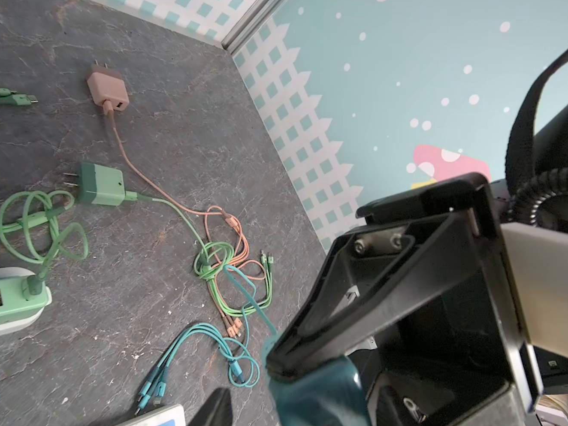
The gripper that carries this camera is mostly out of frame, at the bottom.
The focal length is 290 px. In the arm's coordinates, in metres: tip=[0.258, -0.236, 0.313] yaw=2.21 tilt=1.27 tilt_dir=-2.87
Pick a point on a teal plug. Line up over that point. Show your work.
Teal plug: pixel (325, 420)
Spot straight below the gripper: (298, 406)
Gap right in the image ≈ -0.003 m
Gap up in the image ≈ -0.004 m
Image right, in the arm's axes = (cos(yaw), sin(yaw)) = (cos(2.21), sin(2.21)) = (-0.597, 0.803)
Image up, in the arm's axes = (-sin(yaw), cos(yaw)) = (-0.803, -0.597)
Move = gap right × image right + gap up × image up = -0.003 × (-0.597, 0.803) + (-0.004) × (-0.803, -0.597) = (0.005, 0.000) m
New position = tip + move = (0.258, -0.236) + (0.005, 0.000) = (0.263, -0.236) m
Distance to move = √(0.005² + 0.000²) = 0.005 m
Already lined up (within 0.02 m)? 0.005 < 0.02, so yes
